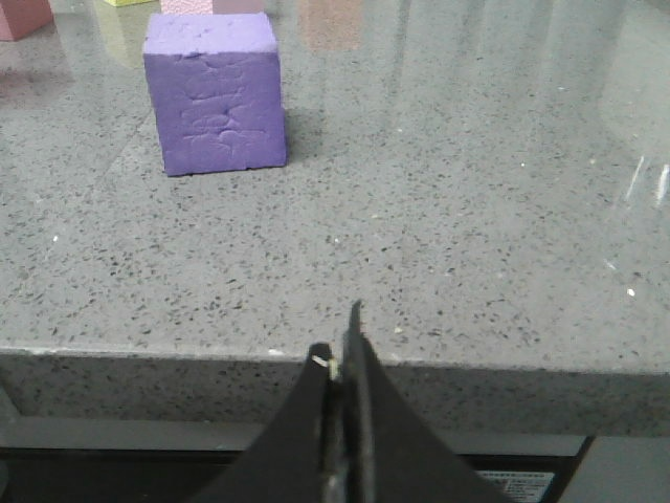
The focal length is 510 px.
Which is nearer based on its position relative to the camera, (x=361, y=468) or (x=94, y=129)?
(x=361, y=468)

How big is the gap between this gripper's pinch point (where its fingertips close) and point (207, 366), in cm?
7.0

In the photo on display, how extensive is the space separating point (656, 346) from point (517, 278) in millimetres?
49

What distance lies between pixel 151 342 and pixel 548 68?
0.34 meters

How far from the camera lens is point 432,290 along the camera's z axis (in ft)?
0.63

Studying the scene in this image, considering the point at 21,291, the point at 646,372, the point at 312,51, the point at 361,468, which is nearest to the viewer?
the point at 361,468

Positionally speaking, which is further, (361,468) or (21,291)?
(21,291)

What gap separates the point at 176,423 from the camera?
0.19 m

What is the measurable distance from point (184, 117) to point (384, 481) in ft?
0.67

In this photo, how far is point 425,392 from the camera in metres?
0.17

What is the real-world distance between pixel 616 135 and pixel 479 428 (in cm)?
19.7

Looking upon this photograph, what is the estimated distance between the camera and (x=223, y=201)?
23.7cm

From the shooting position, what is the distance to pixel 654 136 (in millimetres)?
291

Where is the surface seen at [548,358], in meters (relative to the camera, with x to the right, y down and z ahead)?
(0.070, 0.039, 0.167)

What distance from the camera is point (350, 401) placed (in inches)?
3.64

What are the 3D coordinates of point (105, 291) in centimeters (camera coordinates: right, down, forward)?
(-8.3, 1.9, 19.0)

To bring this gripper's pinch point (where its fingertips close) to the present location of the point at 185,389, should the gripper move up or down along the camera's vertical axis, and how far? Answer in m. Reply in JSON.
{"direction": "down", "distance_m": 0.019}

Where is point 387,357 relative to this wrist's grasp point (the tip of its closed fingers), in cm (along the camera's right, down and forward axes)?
(1.5, 0.6, 5.1)

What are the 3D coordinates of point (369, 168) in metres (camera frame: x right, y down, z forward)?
(0.019, -0.036, 0.262)

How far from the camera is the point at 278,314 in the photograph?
181 mm

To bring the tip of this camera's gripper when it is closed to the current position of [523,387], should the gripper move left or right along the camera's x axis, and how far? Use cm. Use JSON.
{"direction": "right", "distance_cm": 6.0}

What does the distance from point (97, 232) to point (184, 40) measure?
0.09 meters

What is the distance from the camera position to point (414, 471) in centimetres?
6.7

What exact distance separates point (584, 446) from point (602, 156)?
0.501 feet

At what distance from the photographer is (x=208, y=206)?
0.23 m

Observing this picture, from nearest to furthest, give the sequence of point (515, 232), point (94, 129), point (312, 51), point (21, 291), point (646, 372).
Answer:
point (646, 372) → point (21, 291) → point (515, 232) → point (94, 129) → point (312, 51)

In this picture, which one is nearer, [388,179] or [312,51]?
[388,179]
